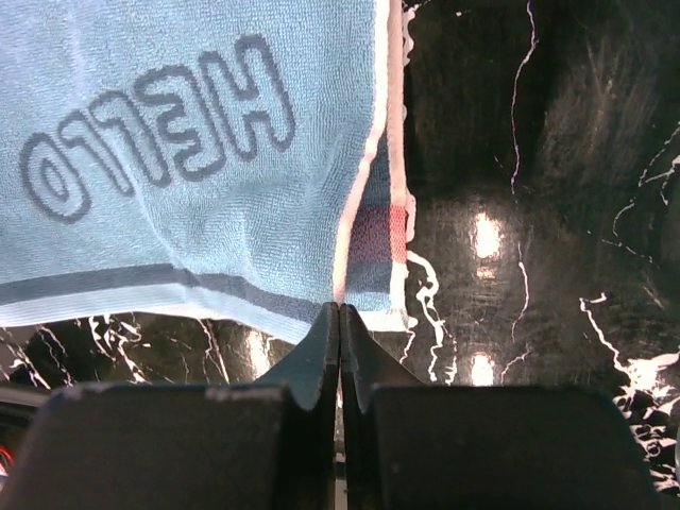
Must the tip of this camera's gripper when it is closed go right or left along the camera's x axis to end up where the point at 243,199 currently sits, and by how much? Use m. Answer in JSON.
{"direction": "left", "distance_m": 0.046}

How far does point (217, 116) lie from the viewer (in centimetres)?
18.6

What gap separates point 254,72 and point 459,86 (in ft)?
0.275

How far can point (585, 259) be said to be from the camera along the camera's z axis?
177 millimetres

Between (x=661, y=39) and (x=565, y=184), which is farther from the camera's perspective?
(x=565, y=184)

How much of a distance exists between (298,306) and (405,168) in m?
0.079

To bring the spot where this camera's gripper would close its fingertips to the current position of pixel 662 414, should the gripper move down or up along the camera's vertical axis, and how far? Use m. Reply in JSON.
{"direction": "down", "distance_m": 0.056}

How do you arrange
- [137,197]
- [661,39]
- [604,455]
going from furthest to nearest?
[137,197]
[661,39]
[604,455]

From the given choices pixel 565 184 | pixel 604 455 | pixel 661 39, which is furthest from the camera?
pixel 565 184

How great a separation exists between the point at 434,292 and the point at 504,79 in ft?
0.326

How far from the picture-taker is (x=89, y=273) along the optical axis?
0.810 feet

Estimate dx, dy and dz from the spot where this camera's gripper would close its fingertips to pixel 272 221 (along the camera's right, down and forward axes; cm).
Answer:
(-3.1, -3.7, 4.3)

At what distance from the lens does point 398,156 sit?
6.92 inches

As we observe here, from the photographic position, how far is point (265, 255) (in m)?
0.193

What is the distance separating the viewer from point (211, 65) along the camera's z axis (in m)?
0.177

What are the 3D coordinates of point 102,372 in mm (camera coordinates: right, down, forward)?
(-190, 89, 324)

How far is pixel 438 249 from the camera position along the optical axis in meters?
0.194

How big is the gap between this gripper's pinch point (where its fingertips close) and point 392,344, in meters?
0.088

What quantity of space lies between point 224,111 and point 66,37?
84mm

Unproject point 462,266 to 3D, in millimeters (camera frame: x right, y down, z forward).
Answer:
(55, 3, 195)

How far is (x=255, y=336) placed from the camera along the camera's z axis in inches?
10.08

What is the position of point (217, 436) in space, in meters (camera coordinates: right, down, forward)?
(-0.010, 0.013, 0.031)

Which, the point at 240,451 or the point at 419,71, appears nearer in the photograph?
the point at 240,451

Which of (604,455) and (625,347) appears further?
(625,347)

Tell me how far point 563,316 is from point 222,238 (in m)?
0.167

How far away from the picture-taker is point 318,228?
17.9 cm

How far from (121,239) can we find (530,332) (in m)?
0.223
